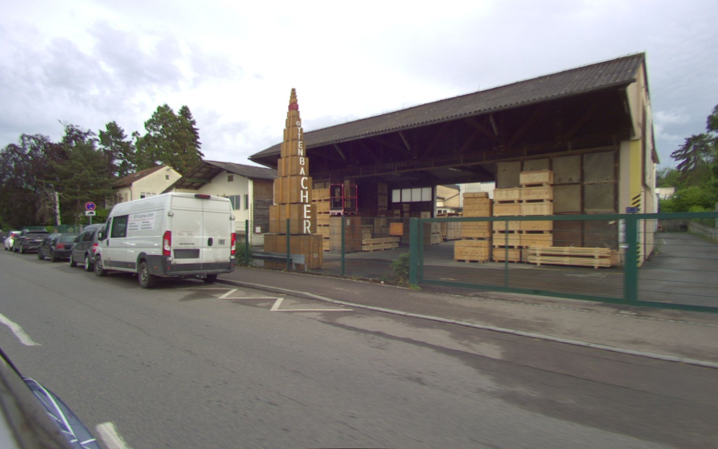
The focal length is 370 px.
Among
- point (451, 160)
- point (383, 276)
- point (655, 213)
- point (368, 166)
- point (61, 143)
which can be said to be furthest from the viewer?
point (61, 143)

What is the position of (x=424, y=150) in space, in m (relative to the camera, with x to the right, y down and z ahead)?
(3.52, -3.50, 18.41)

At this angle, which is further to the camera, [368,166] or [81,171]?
[81,171]

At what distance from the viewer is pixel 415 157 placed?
18694mm

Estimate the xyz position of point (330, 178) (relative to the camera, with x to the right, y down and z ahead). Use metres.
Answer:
(-1.36, -2.64, 22.57)

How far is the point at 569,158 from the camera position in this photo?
14.1 m

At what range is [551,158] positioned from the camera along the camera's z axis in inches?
573

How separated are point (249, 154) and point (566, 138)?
53.4 feet

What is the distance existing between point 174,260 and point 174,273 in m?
0.33

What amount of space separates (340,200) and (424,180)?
9.05 meters

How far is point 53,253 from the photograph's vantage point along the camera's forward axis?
18469mm

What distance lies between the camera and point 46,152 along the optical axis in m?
48.5

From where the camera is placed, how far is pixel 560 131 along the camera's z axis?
1450cm

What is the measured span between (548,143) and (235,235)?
12243 millimetres

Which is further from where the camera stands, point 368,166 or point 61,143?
point 61,143

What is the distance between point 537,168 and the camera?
14.2 m

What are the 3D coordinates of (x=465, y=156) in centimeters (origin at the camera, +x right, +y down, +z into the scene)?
(510, -292, 1693)

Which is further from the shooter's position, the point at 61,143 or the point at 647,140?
the point at 61,143

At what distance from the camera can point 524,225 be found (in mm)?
14567

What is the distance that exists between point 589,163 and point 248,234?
13.0m

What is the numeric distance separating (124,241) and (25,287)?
246cm

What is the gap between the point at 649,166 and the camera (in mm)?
14064

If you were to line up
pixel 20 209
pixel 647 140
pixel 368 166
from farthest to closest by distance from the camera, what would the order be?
pixel 20 209
pixel 368 166
pixel 647 140
